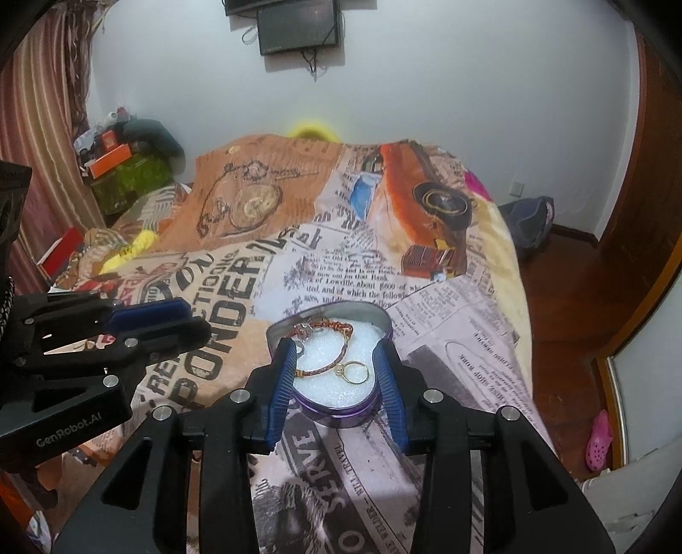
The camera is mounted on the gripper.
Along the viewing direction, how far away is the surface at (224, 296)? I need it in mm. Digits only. 272
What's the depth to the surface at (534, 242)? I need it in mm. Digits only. 1010
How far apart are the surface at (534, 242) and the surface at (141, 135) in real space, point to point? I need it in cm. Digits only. 222.0
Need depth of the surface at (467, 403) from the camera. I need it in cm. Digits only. 16.2
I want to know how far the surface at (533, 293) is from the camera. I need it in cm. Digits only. 99.5
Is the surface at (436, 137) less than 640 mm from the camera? no
